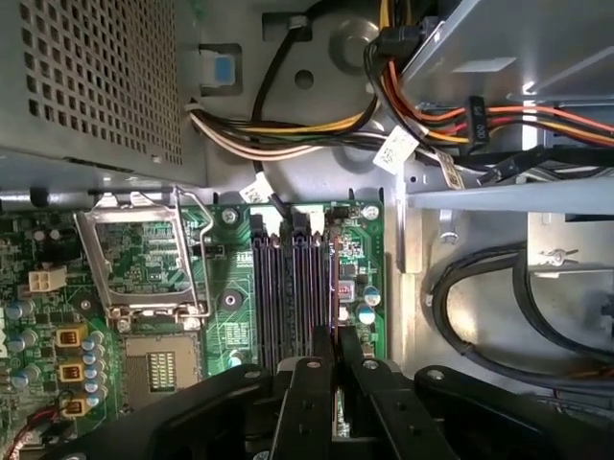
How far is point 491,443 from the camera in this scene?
3.65 inches

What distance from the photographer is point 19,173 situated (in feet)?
0.320

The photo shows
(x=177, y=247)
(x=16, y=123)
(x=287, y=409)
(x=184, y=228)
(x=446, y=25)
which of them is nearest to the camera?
(x=16, y=123)

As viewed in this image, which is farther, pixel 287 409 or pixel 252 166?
pixel 252 166

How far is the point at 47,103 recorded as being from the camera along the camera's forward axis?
0.237ft

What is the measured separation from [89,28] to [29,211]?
13.9cm

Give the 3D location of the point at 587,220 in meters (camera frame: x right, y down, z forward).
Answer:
(0.115, -0.006, 0.154)

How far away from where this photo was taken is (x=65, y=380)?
0.619 ft

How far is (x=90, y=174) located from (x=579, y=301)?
9.88 inches

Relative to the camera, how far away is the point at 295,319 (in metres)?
0.191

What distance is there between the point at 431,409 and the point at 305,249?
99 millimetres

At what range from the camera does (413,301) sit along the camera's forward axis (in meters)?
0.213

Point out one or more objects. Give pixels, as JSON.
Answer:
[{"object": "ram", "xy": [336, 295]}]

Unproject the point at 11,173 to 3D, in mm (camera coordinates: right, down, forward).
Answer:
(-76, -16, 96)

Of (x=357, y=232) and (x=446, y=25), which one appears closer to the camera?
(x=446, y=25)

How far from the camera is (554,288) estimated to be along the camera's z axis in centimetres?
21.5

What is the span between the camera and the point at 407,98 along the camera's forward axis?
0.166 meters

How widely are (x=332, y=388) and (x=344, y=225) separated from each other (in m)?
0.098
